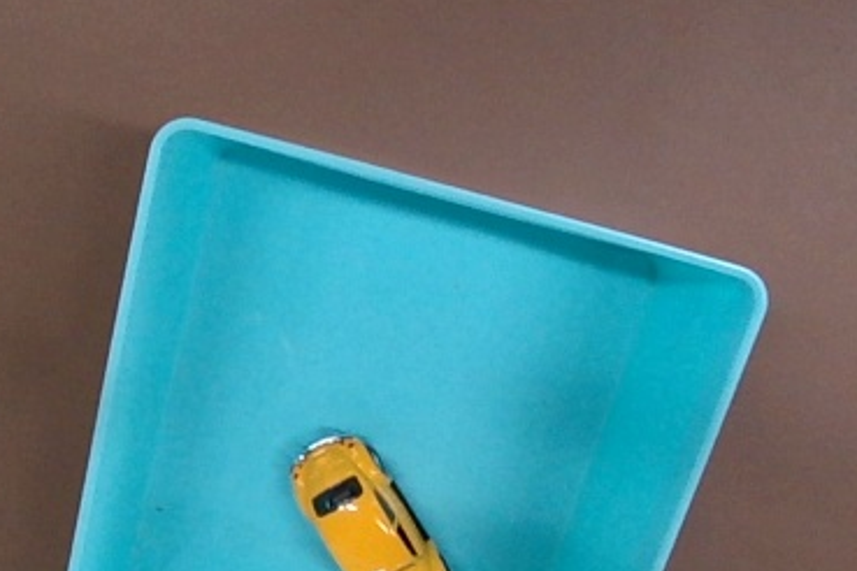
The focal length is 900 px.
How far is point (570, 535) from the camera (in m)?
0.47
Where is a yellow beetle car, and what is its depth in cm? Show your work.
Pixel: (370, 528)
Edge pixels: (330, 553), (406, 504)
Span in the image = sqrt((406 - 330)**2 + (553 - 504)**2) = 90 px
Actual span ~ 4.6 cm
Depth = focal length * actual span / span in the image = 900 * 4.6 / 90 = 46.0 cm
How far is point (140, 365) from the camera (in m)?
0.39
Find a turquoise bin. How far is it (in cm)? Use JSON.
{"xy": [539, 365], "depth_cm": 45.1}
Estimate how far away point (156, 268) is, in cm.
37.5
